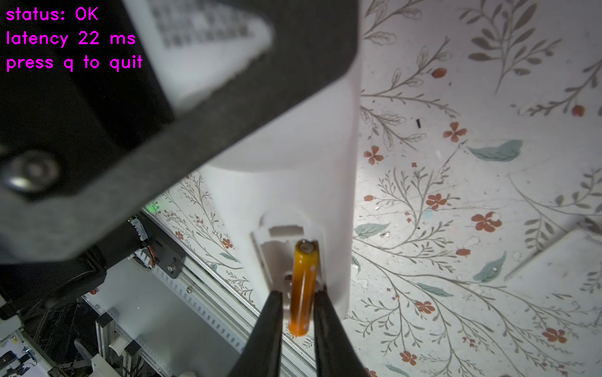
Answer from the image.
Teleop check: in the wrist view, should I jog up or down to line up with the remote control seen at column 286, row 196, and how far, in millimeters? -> Shift 56 mm up to line up.
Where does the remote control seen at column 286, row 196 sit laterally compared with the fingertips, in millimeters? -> Should be 3 mm left.
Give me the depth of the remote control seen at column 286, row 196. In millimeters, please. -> 62 mm or so.
